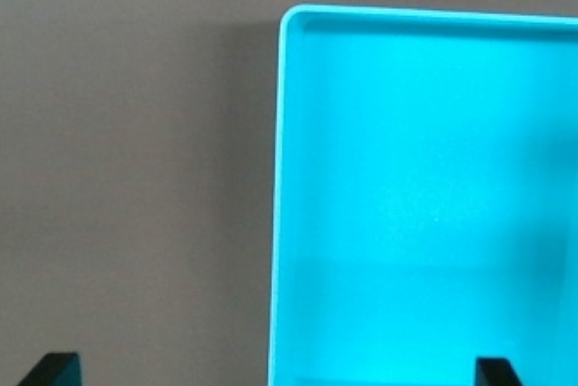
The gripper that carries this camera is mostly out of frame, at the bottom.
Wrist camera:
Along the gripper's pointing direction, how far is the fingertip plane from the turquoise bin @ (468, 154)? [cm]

34.8 centimeters forward.

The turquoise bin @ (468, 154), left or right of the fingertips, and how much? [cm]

Approximately 12.1 centimeters to the right.

